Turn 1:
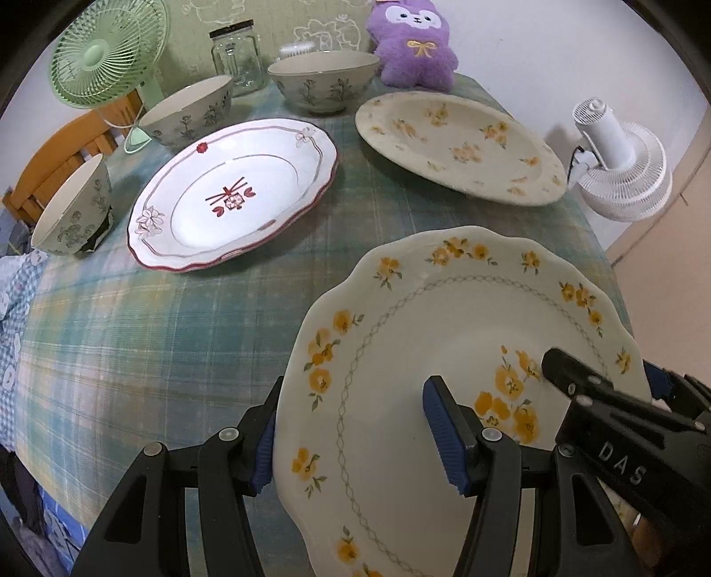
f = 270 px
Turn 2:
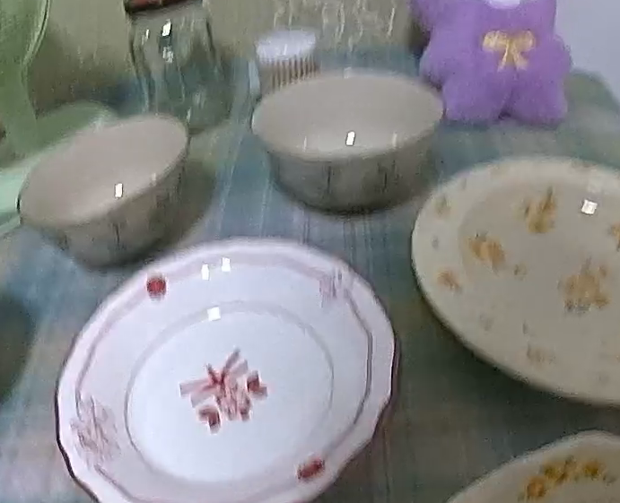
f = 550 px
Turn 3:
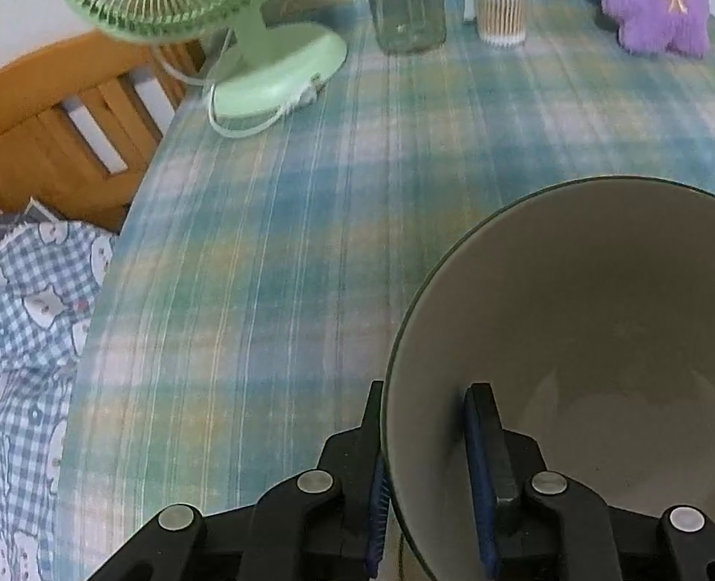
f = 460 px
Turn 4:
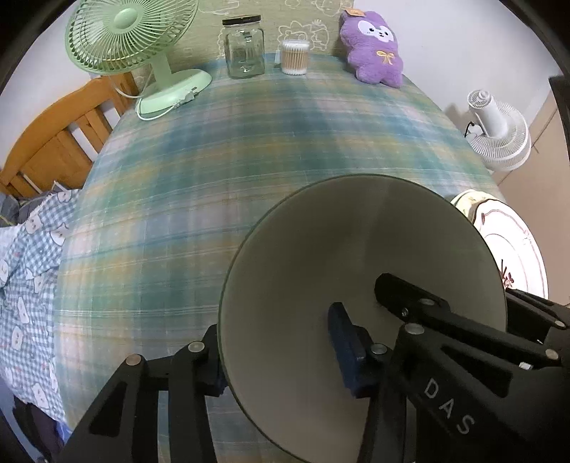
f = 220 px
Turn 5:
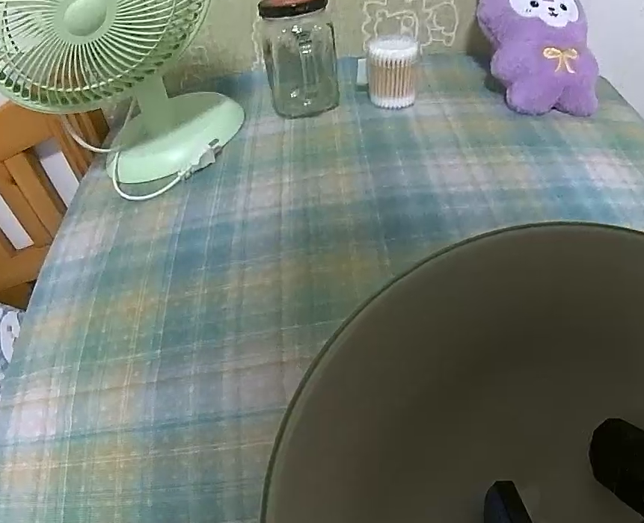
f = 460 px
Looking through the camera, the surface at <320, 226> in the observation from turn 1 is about 18 centimetres away.
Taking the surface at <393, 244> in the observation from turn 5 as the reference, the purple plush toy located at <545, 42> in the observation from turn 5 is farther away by 8 centimetres.
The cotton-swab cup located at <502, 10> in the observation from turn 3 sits 38 centimetres from the camera.
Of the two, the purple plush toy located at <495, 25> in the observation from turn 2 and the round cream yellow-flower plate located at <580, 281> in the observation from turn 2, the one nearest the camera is the round cream yellow-flower plate.
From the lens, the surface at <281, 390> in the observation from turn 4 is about 8 centimetres away.
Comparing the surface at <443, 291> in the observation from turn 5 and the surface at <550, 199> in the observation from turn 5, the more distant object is the surface at <550, 199> in the observation from turn 5.
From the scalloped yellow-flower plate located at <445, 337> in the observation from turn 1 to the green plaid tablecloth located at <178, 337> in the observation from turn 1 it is 16 centimetres.
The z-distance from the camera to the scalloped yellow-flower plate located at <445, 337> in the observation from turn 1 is 14 centimetres.
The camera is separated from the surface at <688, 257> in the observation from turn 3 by 11 centimetres.
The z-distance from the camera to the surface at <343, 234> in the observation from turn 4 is 11 centimetres.
